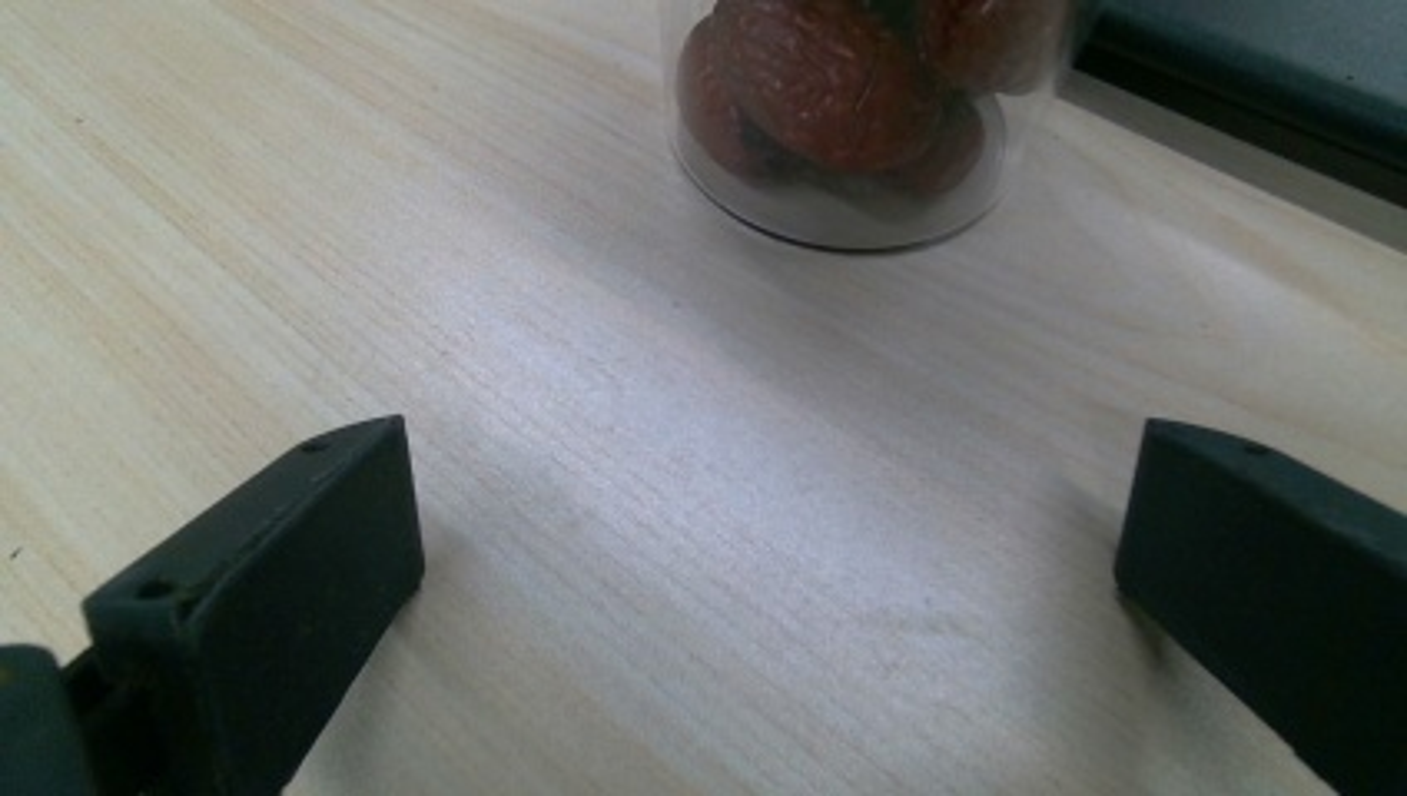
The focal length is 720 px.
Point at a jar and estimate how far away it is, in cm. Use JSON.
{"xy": [857, 104], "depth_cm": 9.7}
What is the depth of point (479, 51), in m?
0.144
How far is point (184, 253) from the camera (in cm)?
12.1
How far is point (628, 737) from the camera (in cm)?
8.8
